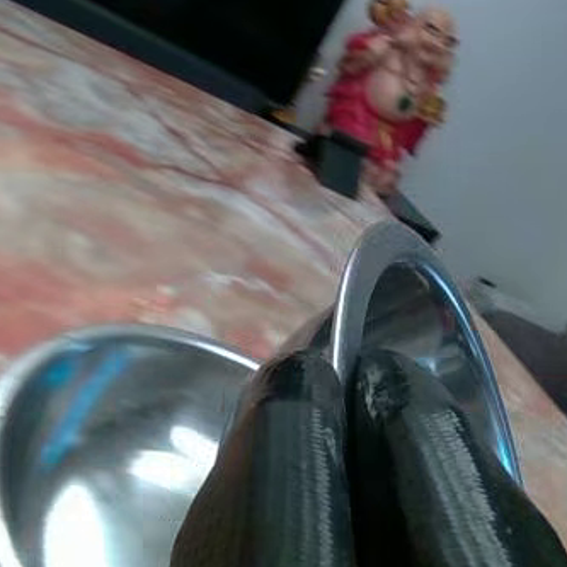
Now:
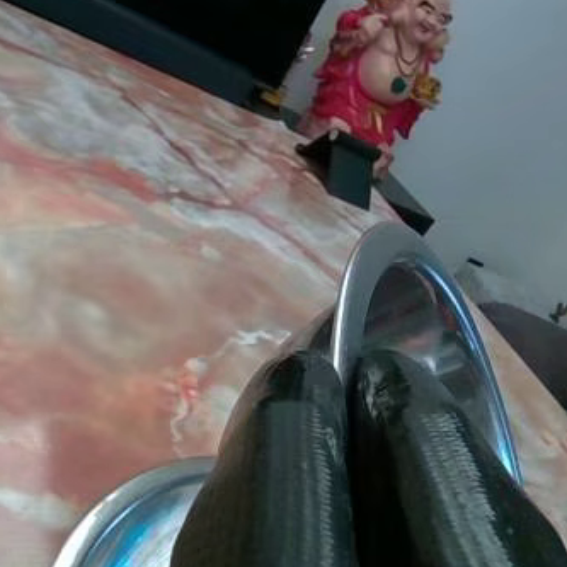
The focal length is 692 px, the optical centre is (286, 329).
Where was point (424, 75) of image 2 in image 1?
[430, 94]
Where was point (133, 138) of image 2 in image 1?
[132, 120]
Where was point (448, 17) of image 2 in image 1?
[453, 40]
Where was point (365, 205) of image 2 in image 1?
[354, 195]
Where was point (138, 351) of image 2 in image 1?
[115, 273]
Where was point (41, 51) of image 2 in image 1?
[54, 47]
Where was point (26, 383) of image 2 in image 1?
[11, 281]
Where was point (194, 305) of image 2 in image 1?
[173, 248]
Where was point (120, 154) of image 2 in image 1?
[118, 130]
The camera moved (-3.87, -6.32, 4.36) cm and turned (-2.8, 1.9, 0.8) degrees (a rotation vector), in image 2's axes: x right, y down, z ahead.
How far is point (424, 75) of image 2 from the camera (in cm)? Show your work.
Match in image 1: (430, 94)
Lens distortion: small
With the camera's turn undone = (430, 94) rotated by (2.8, -1.9, -0.8) degrees = (405, 55)
Shift in y = 55 − 75 = -20 px
Pixels from centre = 55 − 329 = -274 px
Depth = (focal length × move down − pixels from centre × move ahead) / shift = (692 × (-6.32) − (-274) × 4.36) / (-20) = (-4373.44 − (-1194.64)) / (-20) = -3178.8 / (-20) = 158.9 cm
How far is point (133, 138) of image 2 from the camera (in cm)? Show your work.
Match in image 1: (132, 120)
Lens distortion: small
With the camera's turn undone = (132, 120) rotated by (2.8, -1.9, -0.8) degrees = (102, 83)
Shift in y = 83 − 138 = -55 px
Pixels from centre = 83 − 329 = -246 px
Depth = (focal length × move down − pixels from centre × move ahead) / shift = (692 × (-6.32) − (-246) × 4.36) / (-55) = (-4373.44 − (-1072.56)) / (-55) = -3300.88 / (-55) = 60.0 cm
